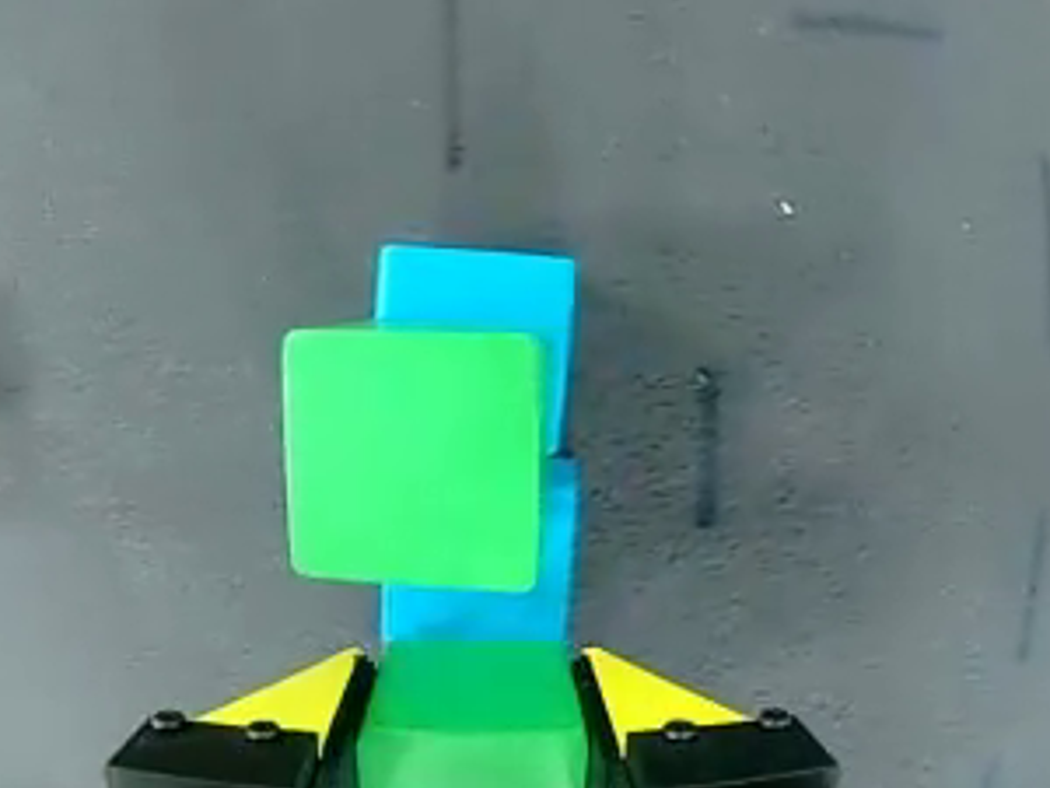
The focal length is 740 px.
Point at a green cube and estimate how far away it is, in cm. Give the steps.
Position in the image: (411, 425)
Edge pixels: (285, 455), (541, 461)
Size in pixels = sqrt((541 - 285)^2 + (461 - 455)^2) = 256 px
Actual size ≈ 2.9 cm
Distance from the camera = focal length * actual size / size in pixels = 740 * 2.9 / 256 = 8.4 cm
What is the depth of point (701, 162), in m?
0.130
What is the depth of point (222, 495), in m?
0.147
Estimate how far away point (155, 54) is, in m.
0.139
